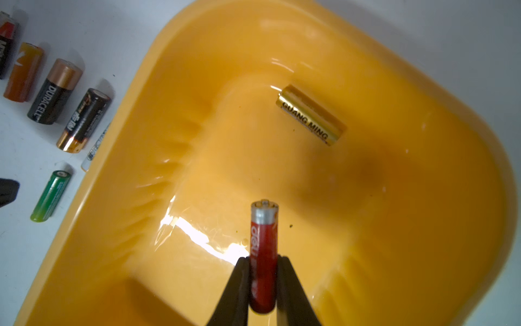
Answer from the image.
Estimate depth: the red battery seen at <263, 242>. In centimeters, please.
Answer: The camera is 8 cm from the red battery seen at <263, 242>.
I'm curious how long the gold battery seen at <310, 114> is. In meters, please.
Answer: around 0.05 m
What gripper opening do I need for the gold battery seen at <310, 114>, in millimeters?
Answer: roughly 17 mm
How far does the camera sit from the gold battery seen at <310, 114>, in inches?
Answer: Maybe 5 in.
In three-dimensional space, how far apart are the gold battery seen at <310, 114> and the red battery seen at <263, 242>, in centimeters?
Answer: Estimated: 8 cm.
